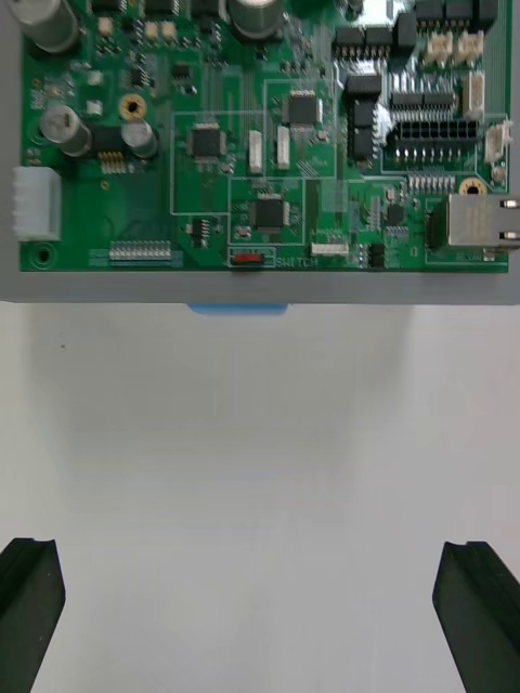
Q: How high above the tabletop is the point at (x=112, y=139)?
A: Its height is 5.9 in.
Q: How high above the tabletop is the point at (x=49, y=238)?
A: It's 5.8 in up.
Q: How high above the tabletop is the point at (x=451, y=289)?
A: Its height is 5.7 in.
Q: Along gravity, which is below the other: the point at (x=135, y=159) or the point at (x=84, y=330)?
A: The point at (x=84, y=330) is lower.
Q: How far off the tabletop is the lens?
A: It's 11.5 in up.
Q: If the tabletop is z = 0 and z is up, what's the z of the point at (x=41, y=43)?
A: Its height is 6.0 in.
